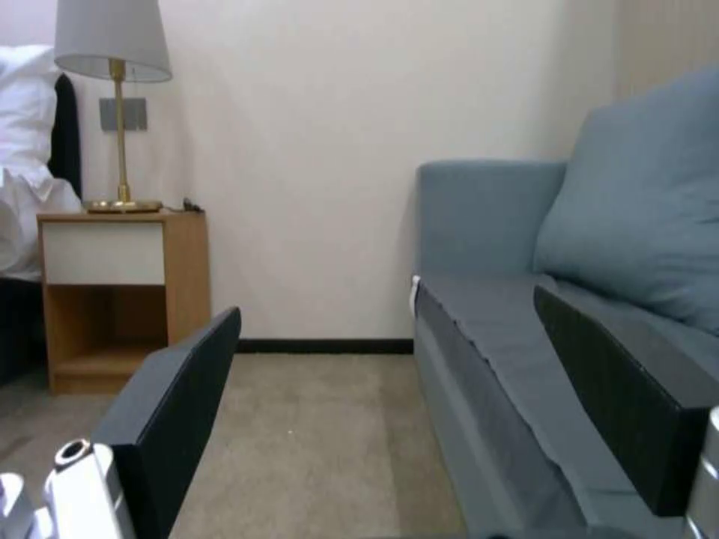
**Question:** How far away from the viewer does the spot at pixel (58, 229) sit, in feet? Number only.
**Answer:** 3.6

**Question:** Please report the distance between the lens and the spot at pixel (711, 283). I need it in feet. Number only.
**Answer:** 2.2

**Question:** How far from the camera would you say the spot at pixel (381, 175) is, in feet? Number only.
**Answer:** 4.7

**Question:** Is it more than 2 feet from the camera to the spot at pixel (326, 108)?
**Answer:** Yes.

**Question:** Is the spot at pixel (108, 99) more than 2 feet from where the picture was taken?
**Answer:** Yes.

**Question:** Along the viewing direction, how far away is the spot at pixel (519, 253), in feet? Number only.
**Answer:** 4.2

